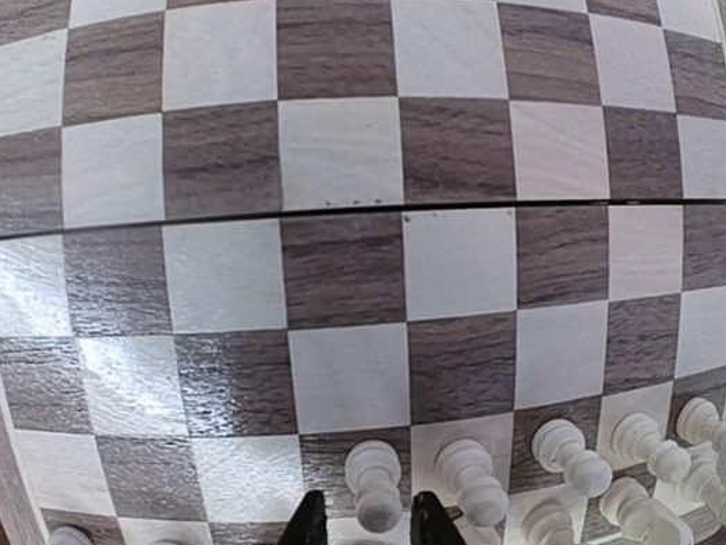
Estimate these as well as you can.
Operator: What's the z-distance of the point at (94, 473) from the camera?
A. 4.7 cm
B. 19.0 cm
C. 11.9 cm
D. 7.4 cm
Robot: C
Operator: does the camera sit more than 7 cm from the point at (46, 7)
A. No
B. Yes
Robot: B
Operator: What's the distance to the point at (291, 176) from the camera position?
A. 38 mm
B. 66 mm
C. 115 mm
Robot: C
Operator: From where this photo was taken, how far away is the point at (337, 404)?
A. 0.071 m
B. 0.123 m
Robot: B
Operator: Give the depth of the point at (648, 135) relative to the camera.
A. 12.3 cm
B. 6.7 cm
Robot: A
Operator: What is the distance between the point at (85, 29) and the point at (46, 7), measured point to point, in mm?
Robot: 18 mm
